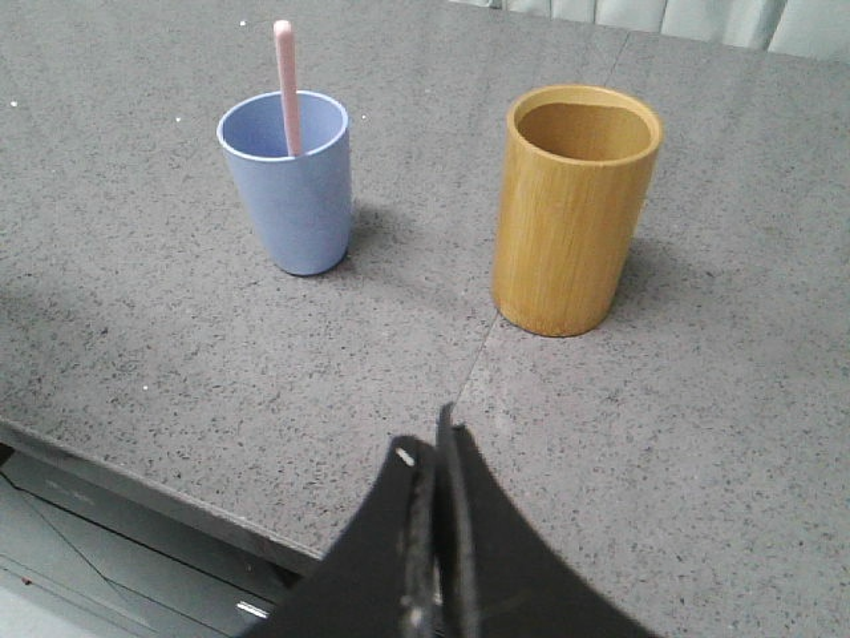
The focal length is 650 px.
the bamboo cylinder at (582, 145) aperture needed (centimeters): 7.5
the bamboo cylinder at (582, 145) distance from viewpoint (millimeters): 396
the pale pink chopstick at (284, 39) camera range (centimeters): 28.3
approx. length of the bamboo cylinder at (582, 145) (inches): 5.8
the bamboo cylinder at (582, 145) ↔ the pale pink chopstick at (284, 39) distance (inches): 7.6
